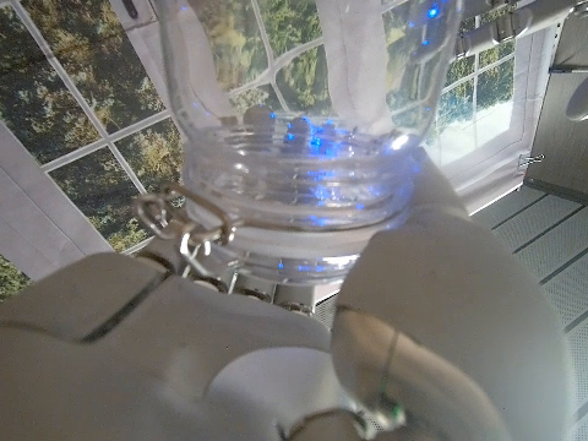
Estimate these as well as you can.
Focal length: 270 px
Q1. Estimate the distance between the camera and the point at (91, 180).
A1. 0.510 metres.

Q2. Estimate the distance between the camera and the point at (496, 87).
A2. 0.772 metres.

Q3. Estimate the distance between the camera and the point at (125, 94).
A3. 0.479 metres.

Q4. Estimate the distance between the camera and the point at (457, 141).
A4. 0.794 metres.

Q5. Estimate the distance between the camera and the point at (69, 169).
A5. 0.490 metres.

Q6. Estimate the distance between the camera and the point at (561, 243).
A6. 1.559 metres.

